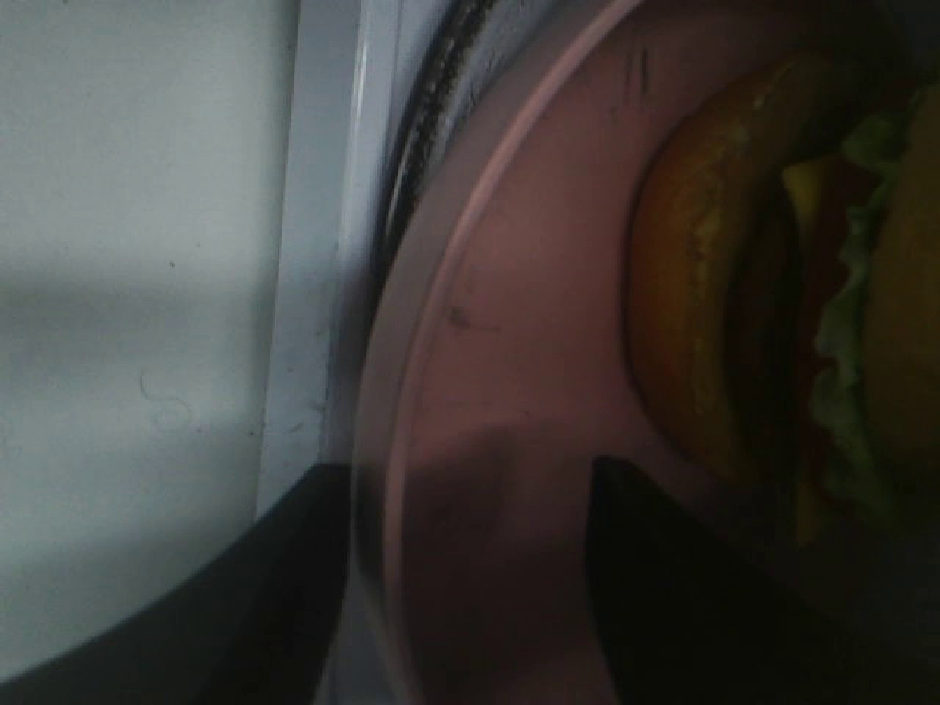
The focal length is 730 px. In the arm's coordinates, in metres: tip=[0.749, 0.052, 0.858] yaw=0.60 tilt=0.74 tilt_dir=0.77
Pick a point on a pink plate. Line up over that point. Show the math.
Pink plate: at (514, 294)
Going straight down, the gripper lands at: (239, 392)
Offset right in the image ≈ 0.040 m
Offset up in the image ≈ 0.027 m
Image right, in the arm's axes = (cos(yaw), sin(yaw)) = (cos(0.60), sin(0.60)) = (0.825, 0.565)
Image up, in the arm's axes = (-sin(yaw), cos(yaw)) = (-0.565, 0.825)
Move = offset right · image right + offset up · image up = 0.040 · (0.825, 0.565) + 0.027 · (-0.565, 0.825) = (0.018, 0.045) m
New position = tip + move = (0.749, 0.052) + (0.018, 0.045) = (0.767, 0.097) m
Length of the move = √(0.018² + 0.045²) = 0.048 m
Lined up before the move (within 0.02 m)? 0.048 ≥ 0.02, so no
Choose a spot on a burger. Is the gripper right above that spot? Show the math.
Burger: at (720, 294)
Going straight down, the gripper lands at: (239, 392)
Offset right in the image ≈ 0.085 m
Offset up in the image ≈ 0.025 m
Image right, in the arm's axes = (cos(yaw), sin(yaw)) = (cos(0.60), sin(0.60)) = (0.825, 0.565)
Image up, in the arm's axes = (-sin(yaw), cos(yaw)) = (-0.565, 0.825)
Move = offset right · image right + offset up · image up = 0.085 · (0.825, 0.565) + 0.025 · (-0.565, 0.825) = (0.056, 0.069) m
New position = tip + move = (0.749, 0.052) + (0.056, 0.069) = (0.805, 0.121) m
Length of the move = √(0.056² + 0.069²) = 0.089 m
Lined up (within 0.02 m)? 0.089 ≥ 0.02, so no
